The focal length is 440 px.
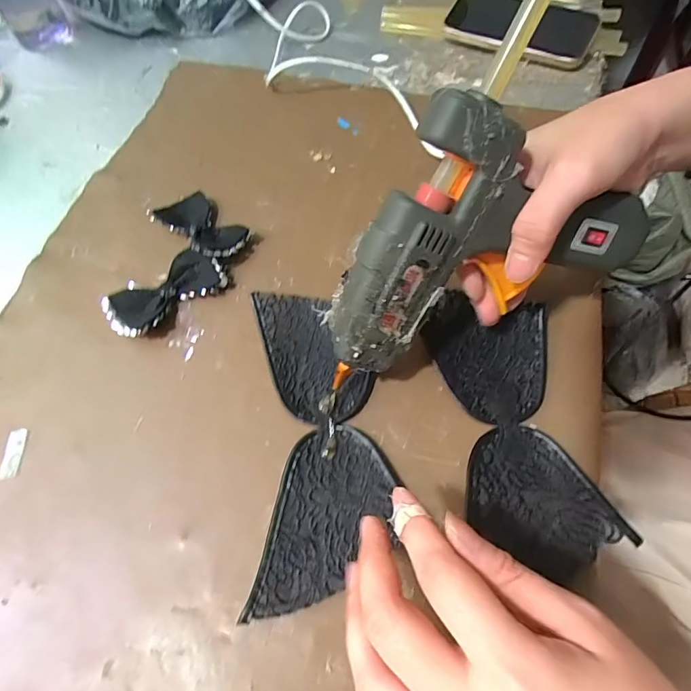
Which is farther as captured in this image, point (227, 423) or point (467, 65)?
point (467, 65)

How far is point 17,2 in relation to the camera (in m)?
0.549

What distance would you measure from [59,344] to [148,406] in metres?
0.097

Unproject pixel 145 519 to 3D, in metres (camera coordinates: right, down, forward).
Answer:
(-0.128, 0.112, 0.284)

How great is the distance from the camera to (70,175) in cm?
45.0

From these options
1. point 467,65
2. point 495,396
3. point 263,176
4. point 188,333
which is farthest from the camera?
point 467,65

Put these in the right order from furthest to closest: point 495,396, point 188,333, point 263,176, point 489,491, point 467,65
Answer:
point 467,65 > point 263,176 > point 188,333 > point 495,396 > point 489,491

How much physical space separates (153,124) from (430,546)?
0.499m

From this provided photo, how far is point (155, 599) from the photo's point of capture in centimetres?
26.2

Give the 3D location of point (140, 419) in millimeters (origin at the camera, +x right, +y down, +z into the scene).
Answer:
(-145, 52, 315)

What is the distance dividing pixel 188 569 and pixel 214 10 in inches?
23.76

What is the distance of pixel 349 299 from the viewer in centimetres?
25.9

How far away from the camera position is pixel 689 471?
0.374m

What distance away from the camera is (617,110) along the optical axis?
232mm

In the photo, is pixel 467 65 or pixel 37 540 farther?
pixel 467 65

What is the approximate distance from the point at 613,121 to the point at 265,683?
0.350m

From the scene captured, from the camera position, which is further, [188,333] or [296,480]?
[188,333]

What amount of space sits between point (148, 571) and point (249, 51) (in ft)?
1.963

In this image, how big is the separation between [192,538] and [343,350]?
0.151m

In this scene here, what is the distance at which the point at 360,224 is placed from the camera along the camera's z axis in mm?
393

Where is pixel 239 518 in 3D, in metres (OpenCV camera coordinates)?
(-0.067, 0.110, 0.280)

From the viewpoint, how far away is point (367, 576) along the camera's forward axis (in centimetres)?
18.1

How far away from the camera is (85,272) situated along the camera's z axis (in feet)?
1.243
